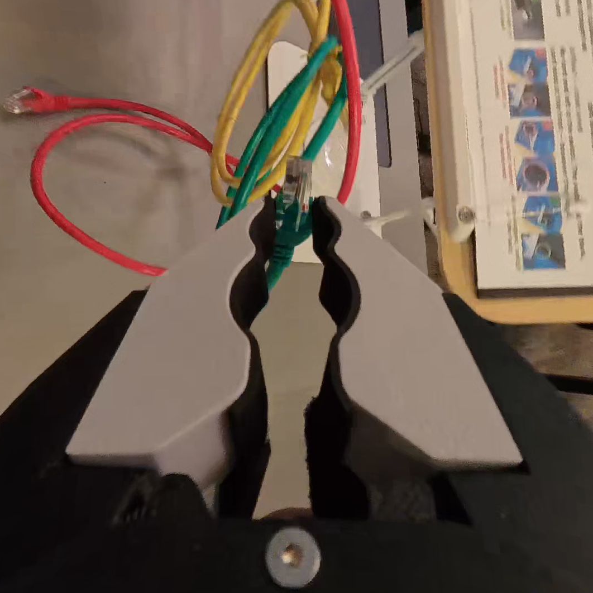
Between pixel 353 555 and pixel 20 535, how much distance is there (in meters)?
0.040

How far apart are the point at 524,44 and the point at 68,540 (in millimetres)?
402

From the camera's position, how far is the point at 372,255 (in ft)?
0.348

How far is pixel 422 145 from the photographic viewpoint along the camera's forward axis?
1959mm

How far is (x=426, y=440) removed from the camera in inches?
2.72

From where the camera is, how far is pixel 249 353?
0.267 feet

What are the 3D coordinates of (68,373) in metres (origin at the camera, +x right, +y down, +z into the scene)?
(-0.038, 0.012, 0.077)

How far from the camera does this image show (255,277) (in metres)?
0.108

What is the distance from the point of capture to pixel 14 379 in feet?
0.922

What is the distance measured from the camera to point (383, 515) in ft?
0.199

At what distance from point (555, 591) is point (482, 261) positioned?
29.6cm

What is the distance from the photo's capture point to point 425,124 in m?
1.994

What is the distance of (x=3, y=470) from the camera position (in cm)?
6.4

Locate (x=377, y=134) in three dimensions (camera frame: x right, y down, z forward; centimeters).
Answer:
(10.0, -20.7, 54.0)

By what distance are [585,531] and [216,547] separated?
0.148 feet

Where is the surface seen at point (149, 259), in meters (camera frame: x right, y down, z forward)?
(-0.113, -0.032, 0.339)
